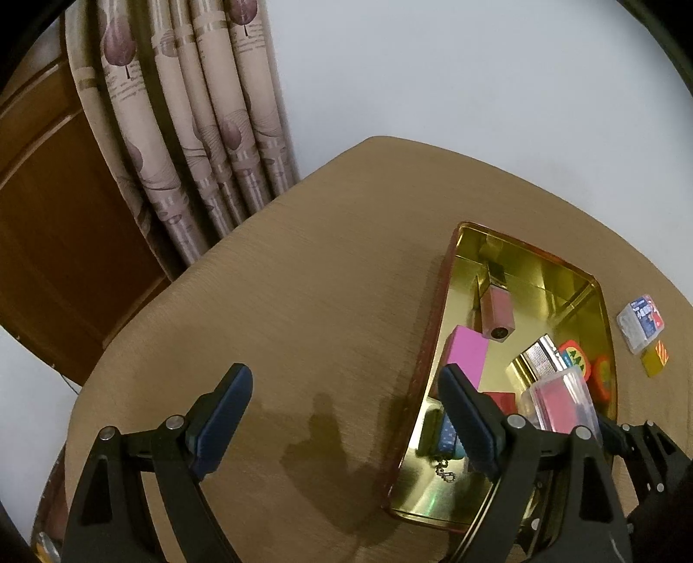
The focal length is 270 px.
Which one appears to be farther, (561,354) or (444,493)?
(561,354)

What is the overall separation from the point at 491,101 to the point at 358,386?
0.492m

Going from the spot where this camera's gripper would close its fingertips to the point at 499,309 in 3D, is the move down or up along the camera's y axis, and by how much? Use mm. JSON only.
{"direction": "up", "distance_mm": 24}

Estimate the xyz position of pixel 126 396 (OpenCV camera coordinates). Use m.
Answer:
(-0.212, 0.099, 0.182)

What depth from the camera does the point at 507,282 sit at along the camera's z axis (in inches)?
9.41

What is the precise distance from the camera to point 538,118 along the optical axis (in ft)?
0.945

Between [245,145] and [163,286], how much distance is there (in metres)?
0.426

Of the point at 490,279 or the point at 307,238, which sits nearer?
the point at 490,279

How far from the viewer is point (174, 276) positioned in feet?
2.056

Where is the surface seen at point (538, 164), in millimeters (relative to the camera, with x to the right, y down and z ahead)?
(351, -236, 346)

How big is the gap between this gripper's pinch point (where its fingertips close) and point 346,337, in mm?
89

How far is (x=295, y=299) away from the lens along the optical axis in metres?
0.245

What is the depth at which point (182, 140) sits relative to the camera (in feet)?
1.475

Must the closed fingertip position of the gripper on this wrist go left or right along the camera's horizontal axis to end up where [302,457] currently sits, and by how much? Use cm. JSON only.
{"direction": "left", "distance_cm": 2.9}

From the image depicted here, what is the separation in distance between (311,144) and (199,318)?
596mm

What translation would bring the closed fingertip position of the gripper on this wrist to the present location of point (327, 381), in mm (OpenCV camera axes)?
(-13, 31, 67)

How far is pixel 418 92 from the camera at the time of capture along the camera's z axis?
1.282 ft

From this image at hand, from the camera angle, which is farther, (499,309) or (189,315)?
(189,315)

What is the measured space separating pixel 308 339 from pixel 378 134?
1.647 ft

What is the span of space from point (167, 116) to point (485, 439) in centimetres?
70.8

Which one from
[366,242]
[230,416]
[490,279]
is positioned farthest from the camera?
[366,242]

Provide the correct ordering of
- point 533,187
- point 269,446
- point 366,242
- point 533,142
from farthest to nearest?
point 533,187, point 533,142, point 366,242, point 269,446

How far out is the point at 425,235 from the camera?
0.290 metres

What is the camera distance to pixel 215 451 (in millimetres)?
69

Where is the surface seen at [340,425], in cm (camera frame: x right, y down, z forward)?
(-0.3, 9.3, 17.6)

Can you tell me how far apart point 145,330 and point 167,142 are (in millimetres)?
497

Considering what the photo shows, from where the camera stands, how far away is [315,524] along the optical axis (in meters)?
0.131
